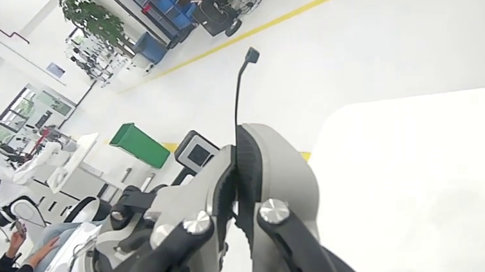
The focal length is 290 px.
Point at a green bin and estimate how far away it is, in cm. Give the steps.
Location: (131, 139)
Edges: (117, 131), (167, 157)
Apparent size = sqrt((167 - 117)^2 + (157 - 131)^2) = 56 px
True size ≈ 48.4 cm
Depth = focal length * true size / apparent size = 290 * 48.4 / 56 = 250.6 cm
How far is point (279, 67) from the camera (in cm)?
225.0
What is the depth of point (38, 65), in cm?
597.9
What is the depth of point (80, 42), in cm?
573.9
